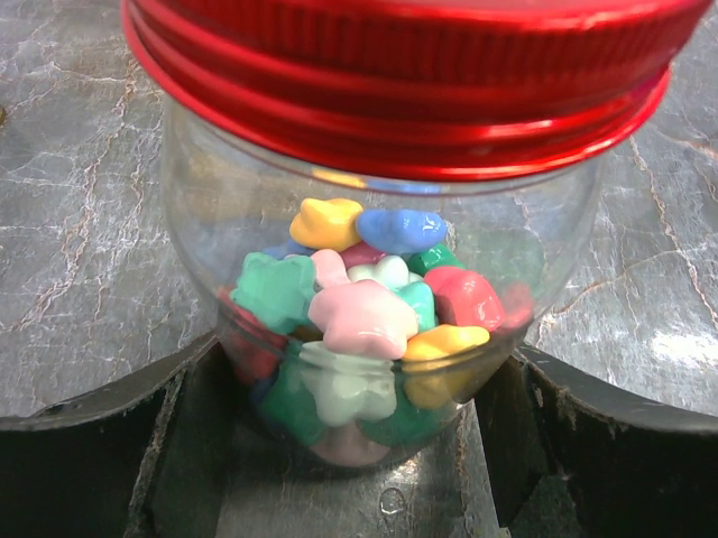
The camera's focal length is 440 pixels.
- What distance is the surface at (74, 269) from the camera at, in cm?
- 16.0 centimeters, roughly.
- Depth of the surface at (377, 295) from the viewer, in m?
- 0.095 meters.
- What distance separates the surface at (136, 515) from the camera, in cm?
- Maybe 7.3 centimeters.
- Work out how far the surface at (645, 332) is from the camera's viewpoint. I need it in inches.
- I'd estimate 6.7 inches.
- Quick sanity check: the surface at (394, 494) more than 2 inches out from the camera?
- Yes
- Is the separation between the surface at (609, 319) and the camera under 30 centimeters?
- Yes
